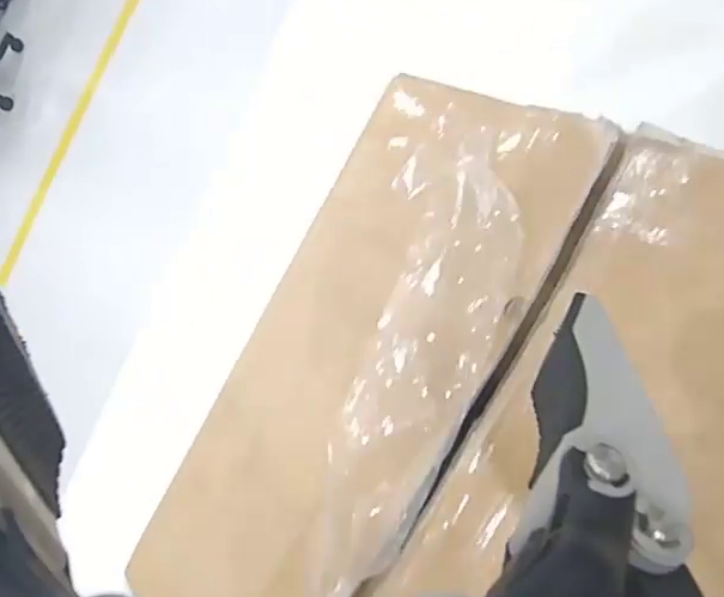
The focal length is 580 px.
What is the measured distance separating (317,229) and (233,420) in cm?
10.9

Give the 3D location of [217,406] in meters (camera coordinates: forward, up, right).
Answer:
(0.305, -0.058, -0.078)

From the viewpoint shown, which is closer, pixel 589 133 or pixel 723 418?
pixel 723 418

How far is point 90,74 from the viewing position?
2182 mm

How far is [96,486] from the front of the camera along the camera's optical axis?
0.584m

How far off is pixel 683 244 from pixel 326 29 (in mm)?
466

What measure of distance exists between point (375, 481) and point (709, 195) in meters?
0.165

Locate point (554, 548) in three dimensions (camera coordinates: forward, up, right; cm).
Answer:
(8.1, -3.3, 2.6)

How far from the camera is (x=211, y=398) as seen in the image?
53.1cm

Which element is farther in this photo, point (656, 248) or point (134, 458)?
point (134, 458)

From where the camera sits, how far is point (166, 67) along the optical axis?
188.5 cm

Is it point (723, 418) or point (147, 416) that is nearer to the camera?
point (723, 418)

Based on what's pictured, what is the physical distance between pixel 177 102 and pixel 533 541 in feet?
6.394

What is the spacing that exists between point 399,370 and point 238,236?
0.349 m

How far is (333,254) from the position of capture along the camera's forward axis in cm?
29.0

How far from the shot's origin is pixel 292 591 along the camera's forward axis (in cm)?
25.7

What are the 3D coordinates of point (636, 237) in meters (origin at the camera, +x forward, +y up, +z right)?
(0.217, 0.022, 0.098)

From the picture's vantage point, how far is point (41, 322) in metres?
1.883

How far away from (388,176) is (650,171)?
113 mm

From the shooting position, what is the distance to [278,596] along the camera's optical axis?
0.260 meters

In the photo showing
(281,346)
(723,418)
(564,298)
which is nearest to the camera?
(723,418)

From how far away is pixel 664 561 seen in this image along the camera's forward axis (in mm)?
88

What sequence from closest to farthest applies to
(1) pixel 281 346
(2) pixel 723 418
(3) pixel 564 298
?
(2) pixel 723 418
(3) pixel 564 298
(1) pixel 281 346
